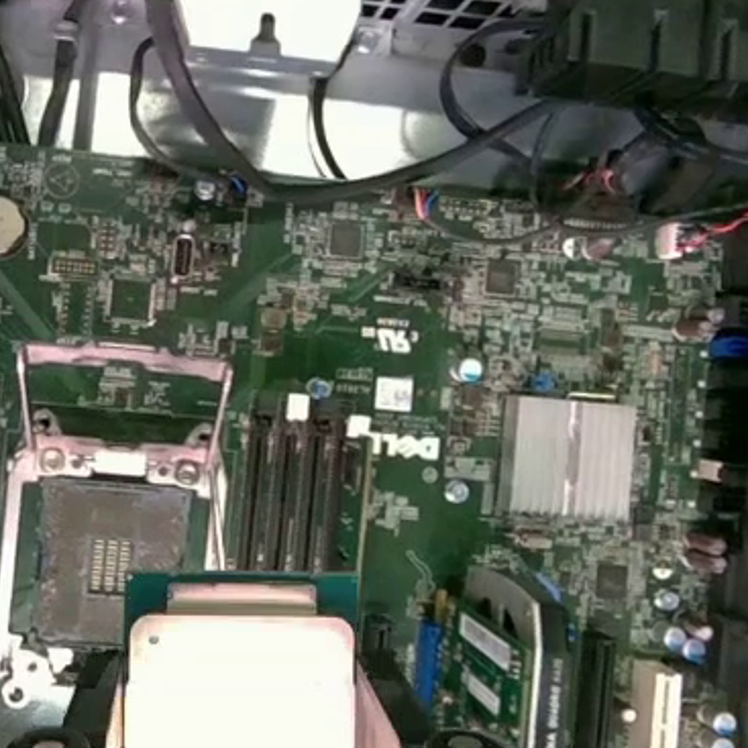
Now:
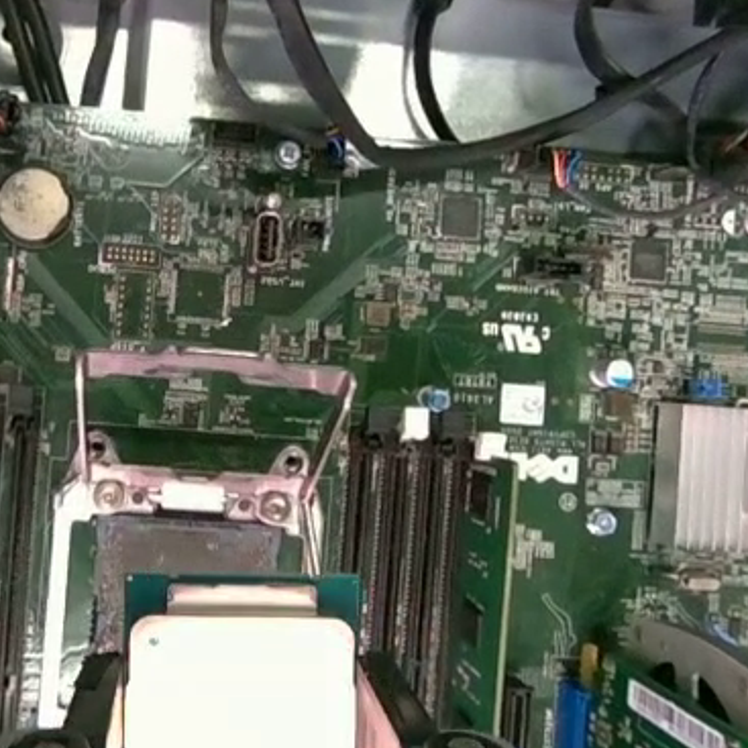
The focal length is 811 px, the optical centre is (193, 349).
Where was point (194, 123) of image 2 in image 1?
[128, 161]
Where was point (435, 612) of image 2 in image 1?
[317, 562]
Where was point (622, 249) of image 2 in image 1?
[479, 269]
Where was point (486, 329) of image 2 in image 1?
[364, 332]
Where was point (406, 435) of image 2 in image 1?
[290, 416]
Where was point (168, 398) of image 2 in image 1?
[102, 383]
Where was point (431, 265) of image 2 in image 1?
[320, 279]
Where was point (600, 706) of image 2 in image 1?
[444, 637]
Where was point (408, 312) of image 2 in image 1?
[301, 317]
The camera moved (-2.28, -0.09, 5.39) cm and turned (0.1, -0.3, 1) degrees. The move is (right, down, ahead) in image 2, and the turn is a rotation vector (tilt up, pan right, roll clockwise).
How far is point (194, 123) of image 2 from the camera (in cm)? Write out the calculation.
Same point in image 1: (128, 161)
Lens distortion: small
Without the rotation = (128, 161) rotated by (-0.1, 0.3, -1) degrees = (129, 164)
Shift in x = 129 - 194 = -65 px
Pixels from centre = 129 - 193 = -64 px
Depth = (focal length * move right - pixels from centre * move ahead) / shift = (811 * (-2.28) - (-64) * 5.39) / (-65) = (-1849.08 - (-344.96)) / (-65) = -1504.12 / (-65) = 23.1 cm
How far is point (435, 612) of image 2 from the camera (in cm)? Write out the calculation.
Same point in image 1: (317, 562)
Lens distortion: small
Without the rotation = (317, 562) rotated by (-0.1, 0.3, -1) degrees = (325, 561)
Shift in x = 325 - 435 = -110 px
Pixels from centre = 325 - 193 = 132 px
Depth = (focal length * move right - pixels from centre * move ahead) / shift = (811 * (-2.28) - 132 * 5.39) / (-110) = (-1849.08 - 711.48) / (-110) = -2560.56 / (-110) = 23.3 cm
